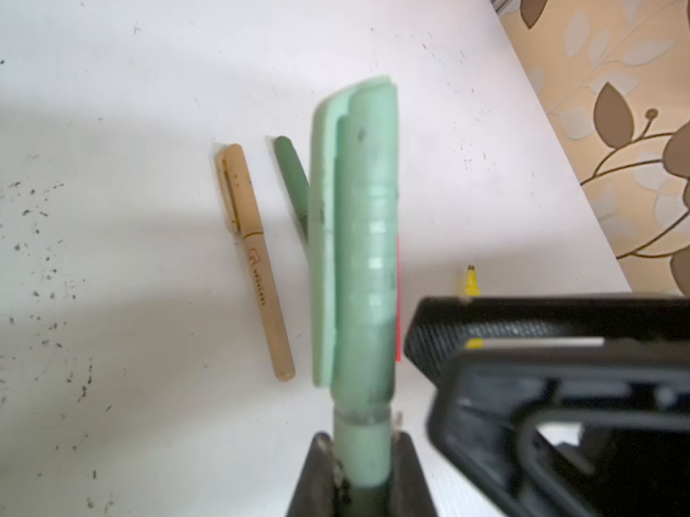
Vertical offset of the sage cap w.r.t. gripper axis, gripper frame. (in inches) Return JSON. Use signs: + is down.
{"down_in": -2.1}
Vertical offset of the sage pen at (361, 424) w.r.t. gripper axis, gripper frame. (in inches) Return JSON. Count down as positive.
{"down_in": -0.7}
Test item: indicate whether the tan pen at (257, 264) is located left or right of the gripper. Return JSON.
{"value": "left"}
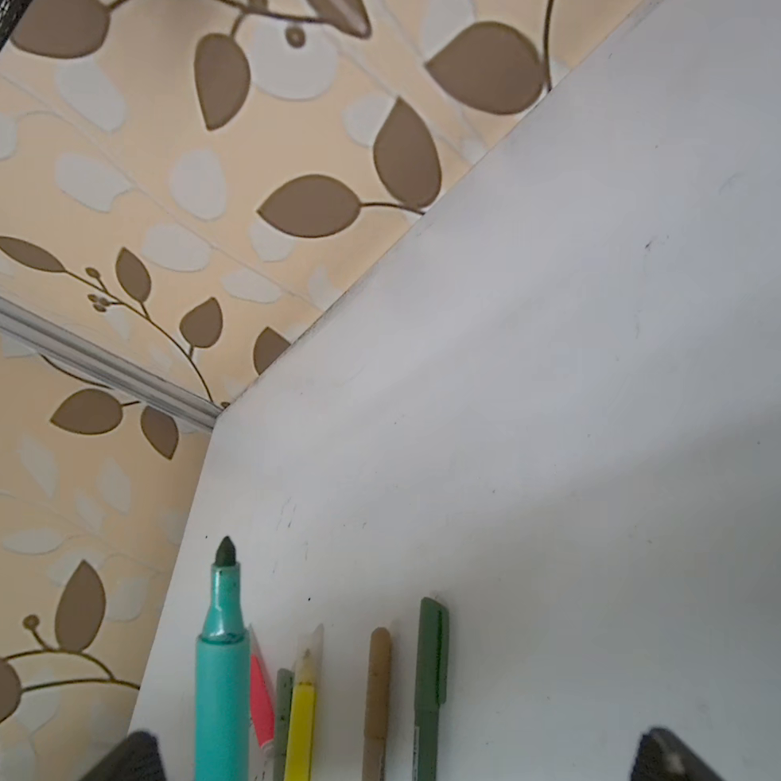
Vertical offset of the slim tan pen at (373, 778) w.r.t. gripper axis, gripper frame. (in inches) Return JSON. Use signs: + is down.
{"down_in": 7.8}
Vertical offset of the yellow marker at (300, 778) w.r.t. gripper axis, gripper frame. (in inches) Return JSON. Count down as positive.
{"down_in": 9.5}
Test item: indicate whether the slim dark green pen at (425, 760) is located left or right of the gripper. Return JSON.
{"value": "right"}
